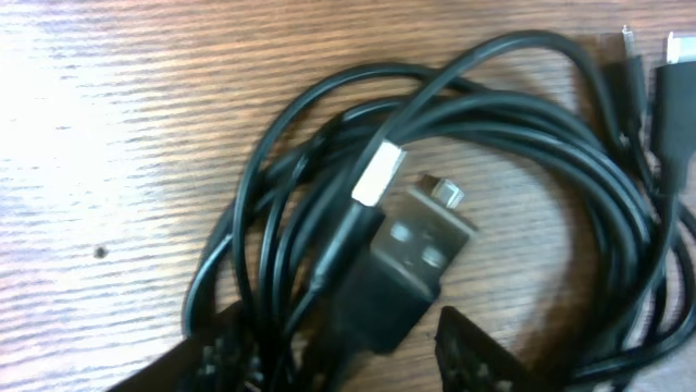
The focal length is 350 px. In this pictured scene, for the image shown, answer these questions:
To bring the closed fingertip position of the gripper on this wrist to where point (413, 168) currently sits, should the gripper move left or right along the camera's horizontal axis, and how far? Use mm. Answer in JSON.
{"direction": "right", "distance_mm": 19}

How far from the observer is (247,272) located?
94 millimetres

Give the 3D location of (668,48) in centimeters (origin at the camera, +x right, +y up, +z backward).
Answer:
(9.5, 4.4, -10.5)

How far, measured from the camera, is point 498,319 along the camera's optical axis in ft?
0.371

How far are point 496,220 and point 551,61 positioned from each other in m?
0.048

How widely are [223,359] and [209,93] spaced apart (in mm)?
62

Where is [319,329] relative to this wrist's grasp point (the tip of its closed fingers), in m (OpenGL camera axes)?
(-0.007, -0.002, -0.001)

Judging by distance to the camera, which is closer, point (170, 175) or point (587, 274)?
point (170, 175)

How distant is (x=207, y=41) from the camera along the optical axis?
8.5 centimetres

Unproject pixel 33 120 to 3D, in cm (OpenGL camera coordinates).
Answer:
(-7.5, 1.8, -8.3)

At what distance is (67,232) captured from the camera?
88mm

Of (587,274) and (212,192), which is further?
(587,274)

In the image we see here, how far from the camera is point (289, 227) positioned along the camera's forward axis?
91 mm

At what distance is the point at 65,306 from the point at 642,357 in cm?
16.3

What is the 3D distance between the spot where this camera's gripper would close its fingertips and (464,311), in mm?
41

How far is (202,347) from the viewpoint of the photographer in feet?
0.219

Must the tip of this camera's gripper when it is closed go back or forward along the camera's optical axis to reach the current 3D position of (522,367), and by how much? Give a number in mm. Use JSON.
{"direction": "back", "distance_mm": 33}

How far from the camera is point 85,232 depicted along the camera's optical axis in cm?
8.9

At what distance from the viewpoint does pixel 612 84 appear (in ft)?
0.330

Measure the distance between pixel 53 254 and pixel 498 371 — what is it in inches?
4.17

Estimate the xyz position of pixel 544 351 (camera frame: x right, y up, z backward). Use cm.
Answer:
(6.6, -5.2, -11.8)

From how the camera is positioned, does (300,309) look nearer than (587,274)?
Yes

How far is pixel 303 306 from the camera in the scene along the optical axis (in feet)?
0.299

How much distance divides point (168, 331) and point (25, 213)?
0.150 ft

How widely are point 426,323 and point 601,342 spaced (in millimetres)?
52
